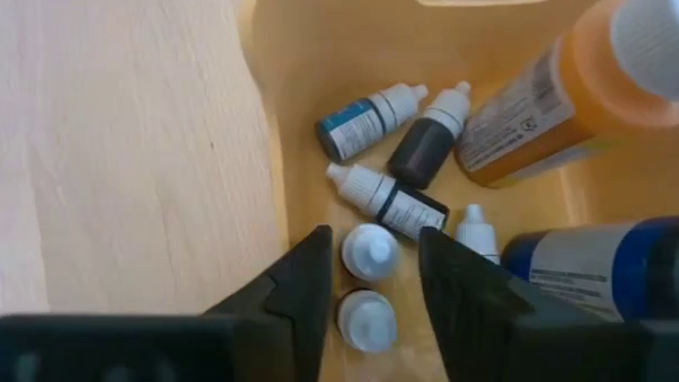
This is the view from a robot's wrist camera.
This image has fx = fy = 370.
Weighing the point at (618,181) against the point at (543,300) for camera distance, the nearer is the point at (543,300).
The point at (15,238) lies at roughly 14 cm from the camera.
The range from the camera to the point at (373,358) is 14 cm.
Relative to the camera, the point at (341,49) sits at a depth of 12 cm.
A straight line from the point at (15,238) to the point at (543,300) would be 18 cm long.
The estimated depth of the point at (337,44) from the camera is 12 cm.
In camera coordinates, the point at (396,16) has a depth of 11 cm.
